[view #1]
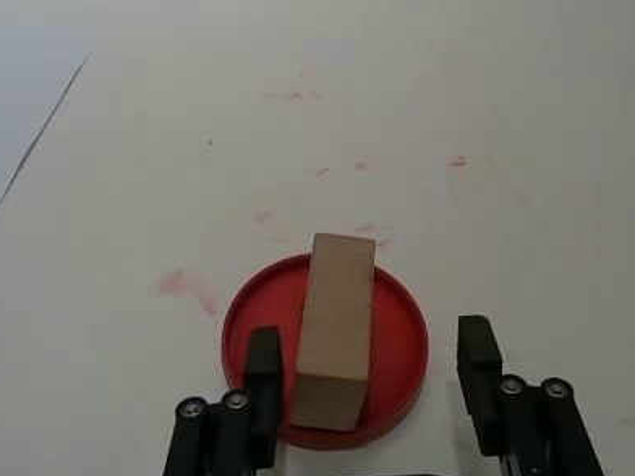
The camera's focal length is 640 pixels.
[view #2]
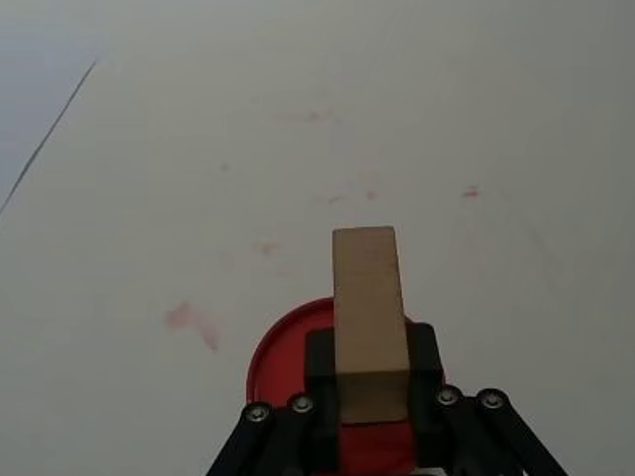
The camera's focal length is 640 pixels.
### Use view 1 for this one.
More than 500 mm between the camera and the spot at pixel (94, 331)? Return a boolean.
false

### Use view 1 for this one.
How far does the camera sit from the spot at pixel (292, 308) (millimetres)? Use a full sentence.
The distance from the camera to the spot at pixel (292, 308) is 214 mm.

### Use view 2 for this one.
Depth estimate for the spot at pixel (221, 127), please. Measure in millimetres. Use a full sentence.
The z-distance from the camera to the spot at pixel (221, 127) is 301 mm.

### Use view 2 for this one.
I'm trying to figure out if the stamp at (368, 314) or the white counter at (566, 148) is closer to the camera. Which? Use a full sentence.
Comparing how far the stamp at (368, 314) and the white counter at (566, 148) are from the camera, the nearer is the stamp.

